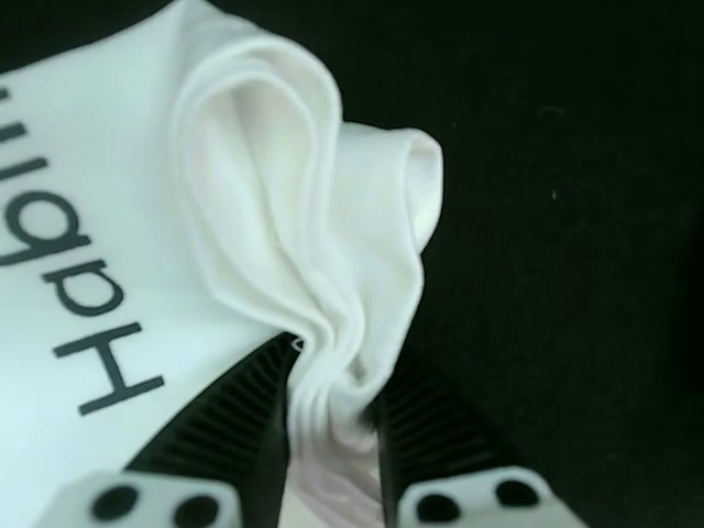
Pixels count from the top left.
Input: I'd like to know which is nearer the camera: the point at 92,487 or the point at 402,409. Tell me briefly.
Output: The closer one is the point at 92,487.
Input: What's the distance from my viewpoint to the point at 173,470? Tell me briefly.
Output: The depth is 0.084 m.
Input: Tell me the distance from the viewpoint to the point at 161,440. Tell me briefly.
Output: Roughly 0.089 m.
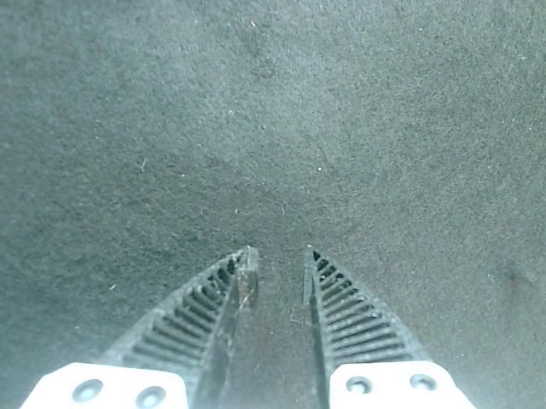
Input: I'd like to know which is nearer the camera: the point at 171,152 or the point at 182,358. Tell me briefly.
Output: The closer one is the point at 182,358.
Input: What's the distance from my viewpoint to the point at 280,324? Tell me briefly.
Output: The depth is 0.138 m.
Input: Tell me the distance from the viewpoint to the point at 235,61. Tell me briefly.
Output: Roughly 0.144 m.
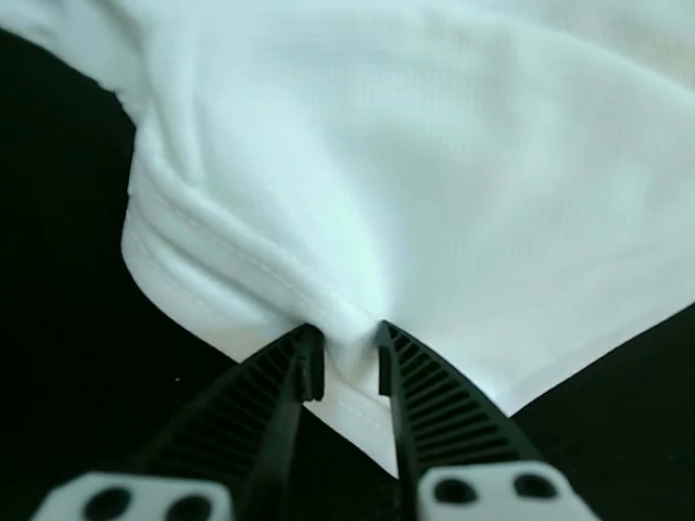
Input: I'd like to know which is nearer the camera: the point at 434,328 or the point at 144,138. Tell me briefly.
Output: The closer one is the point at 144,138.
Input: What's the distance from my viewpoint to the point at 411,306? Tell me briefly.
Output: The depth is 0.138 m.
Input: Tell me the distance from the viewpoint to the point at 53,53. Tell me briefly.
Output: Roughly 0.108 m.
